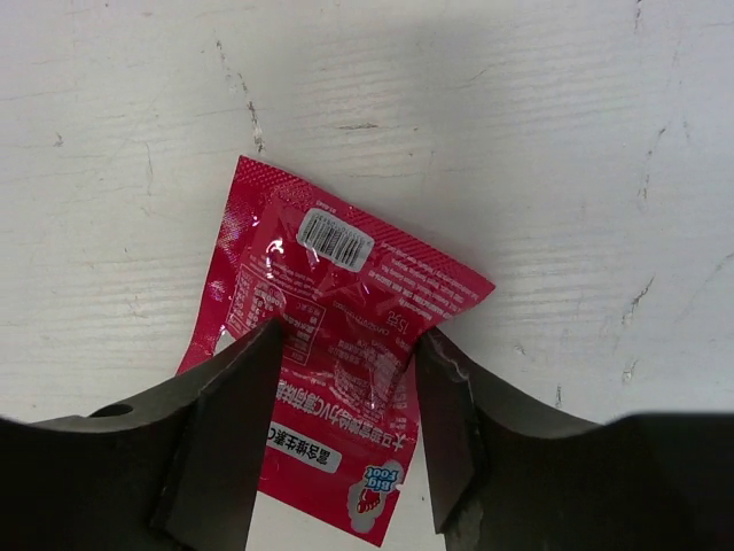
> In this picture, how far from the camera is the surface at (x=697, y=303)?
~131 millimeters
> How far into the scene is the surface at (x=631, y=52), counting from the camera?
~112 millimeters
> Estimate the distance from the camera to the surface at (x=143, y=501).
~60 millimeters
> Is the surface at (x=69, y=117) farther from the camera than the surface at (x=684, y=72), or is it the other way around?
the surface at (x=69, y=117)
